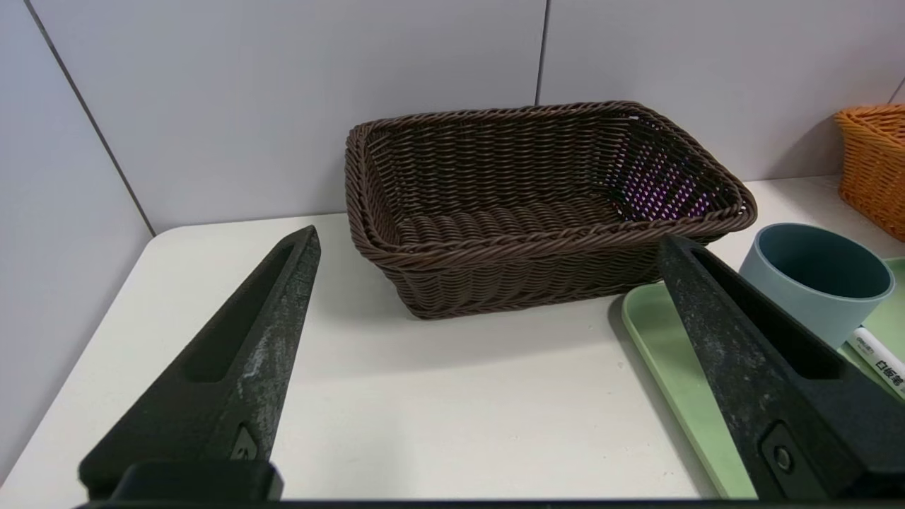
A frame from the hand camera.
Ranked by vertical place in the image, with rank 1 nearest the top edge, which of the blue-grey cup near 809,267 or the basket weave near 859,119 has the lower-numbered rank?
The basket weave.
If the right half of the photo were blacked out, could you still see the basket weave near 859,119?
No.
